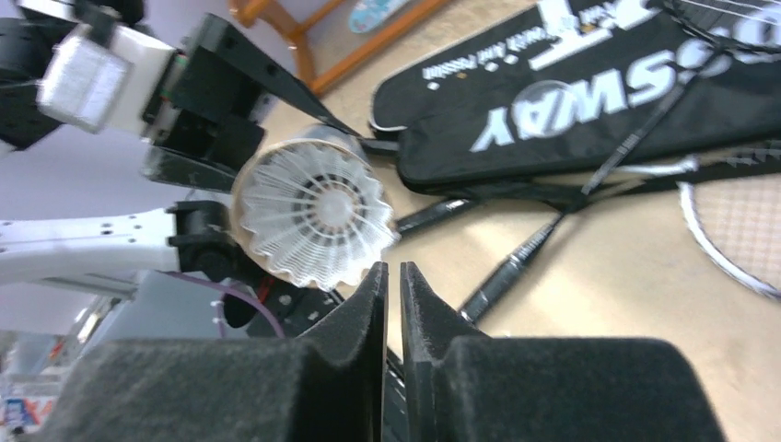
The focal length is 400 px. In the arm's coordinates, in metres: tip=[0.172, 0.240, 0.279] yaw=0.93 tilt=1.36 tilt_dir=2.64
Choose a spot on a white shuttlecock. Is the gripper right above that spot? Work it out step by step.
White shuttlecock: at (318, 214)
Spot straight below the gripper: (556, 348)
Gap right in the picture ~ -0.036 m
Gap up in the picture ~ 0.030 m
Picture right, in the arm's axes = (cos(yaw), sin(yaw)) = (cos(0.93), sin(0.93)) = (0.598, 0.802)
Picture up, in the arm's axes = (-sin(yaw), cos(yaw)) = (-0.802, 0.598)
Move = gap right * picture right + gap up * picture up = -0.036 * (0.598, 0.802) + 0.030 * (-0.802, 0.598) = (-0.046, -0.011) m
New position = tip + move = (0.172, 0.240) + (-0.046, -0.011) = (0.126, 0.229) m
Distance to move = sqrt((-0.046)**2 + (-0.011)**2) = 0.047 m
Lined up (within 0.02 m)? 0.047 >= 0.02, so no
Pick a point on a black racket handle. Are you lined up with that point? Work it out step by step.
Black racket handle: at (443, 211)
Spot straight below the gripper: (556, 348)
Gap right in the picture ~ -0.092 m
Gap up in the picture ~ 0.151 m
Picture right, in the arm's axes = (cos(yaw), sin(yaw)) = (cos(0.93), sin(0.93)) = (0.598, 0.802)
Picture up, in the arm's axes = (-sin(yaw), cos(yaw)) = (-0.802, 0.598)
Move = gap right * picture right + gap up * picture up = -0.092 * (0.598, 0.802) + 0.151 * (-0.802, 0.598) = (-0.176, 0.017) m
New position = tip + move = (0.172, 0.240) + (-0.176, 0.017) = (-0.004, 0.257) m
Distance to move = sqrt((-0.176)**2 + 0.017**2) = 0.177 m
Lined up (within 0.02 m)? 0.177 >= 0.02, so no
